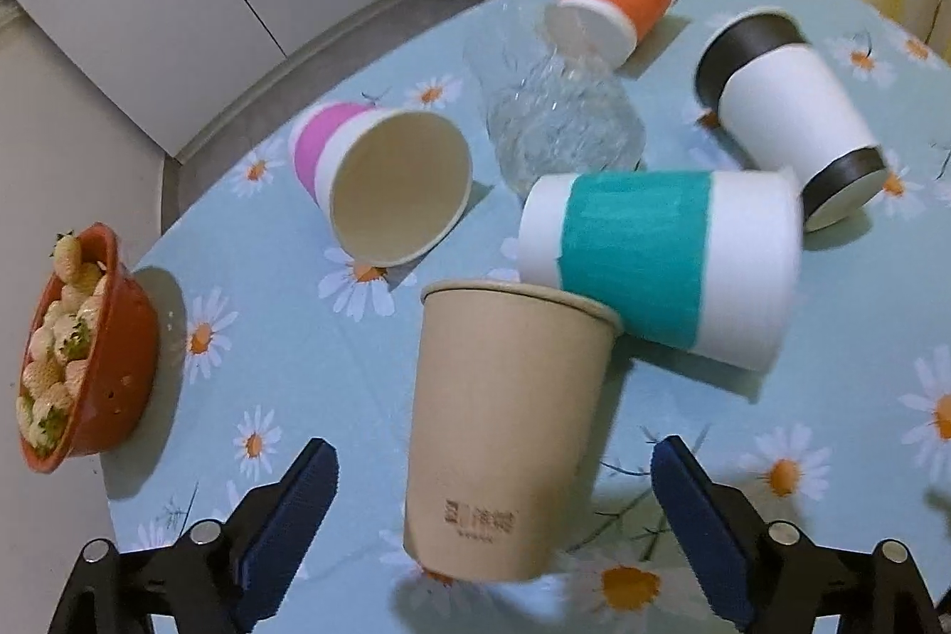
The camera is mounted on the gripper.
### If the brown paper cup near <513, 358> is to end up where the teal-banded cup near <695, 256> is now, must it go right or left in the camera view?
right

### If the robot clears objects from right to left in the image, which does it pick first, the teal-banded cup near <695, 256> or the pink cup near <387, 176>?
the teal-banded cup

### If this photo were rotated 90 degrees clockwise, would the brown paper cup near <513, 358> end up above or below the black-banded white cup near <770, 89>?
above

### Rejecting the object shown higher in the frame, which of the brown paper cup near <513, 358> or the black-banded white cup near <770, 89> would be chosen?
the brown paper cup

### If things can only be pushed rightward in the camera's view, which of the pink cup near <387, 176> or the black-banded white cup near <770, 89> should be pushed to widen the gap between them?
the black-banded white cup

